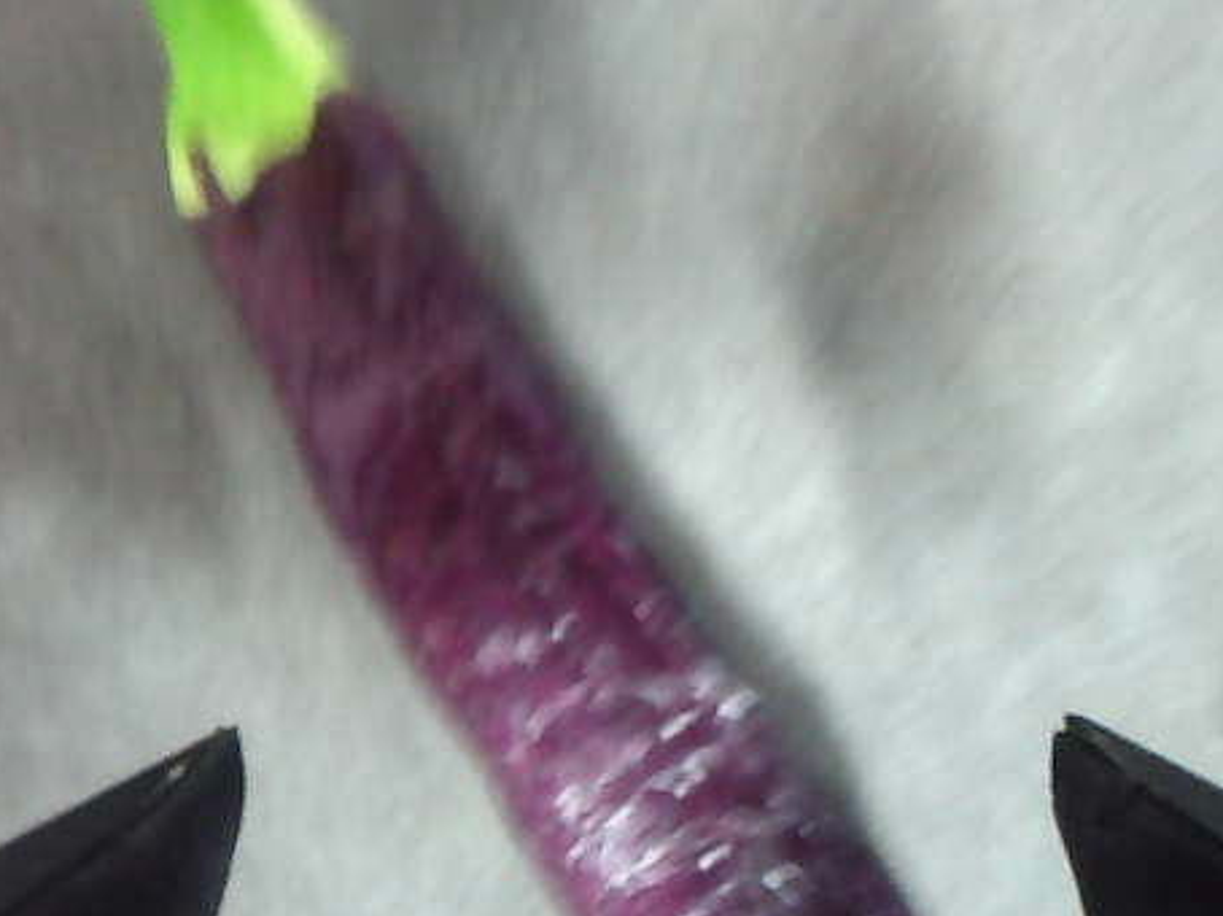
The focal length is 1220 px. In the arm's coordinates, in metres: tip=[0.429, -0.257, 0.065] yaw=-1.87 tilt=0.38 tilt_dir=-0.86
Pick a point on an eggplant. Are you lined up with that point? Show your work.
Eggplant: at (575, 680)
Going straight down, the gripper lands at: (619, 728)
Gap right in the picture: about -0.005 m
Gap up in the picture: about 0.006 m
Picture right, in the arm's axes = (cos(yaw), sin(yaw)) = (cos(-1.87), sin(-1.87)) = (-0.295, -0.956)
Picture up, in the arm's axes = (-sin(yaw), cos(yaw)) = (0.956, -0.295)
Move = gap right * picture right + gap up * picture up = -0.005 * (-0.295, -0.956) + 0.006 * (0.956, -0.295) = (0.007, 0.003) m
Target = tip + move = (0.429, -0.257) + (0.007, 0.003) = (0.436, -0.254) m
Distance to move = sqrt(0.007^2 + 0.003^2) = 0.008 m
Lined up (within 0.02 m)? 0.008 < 0.02, so yes
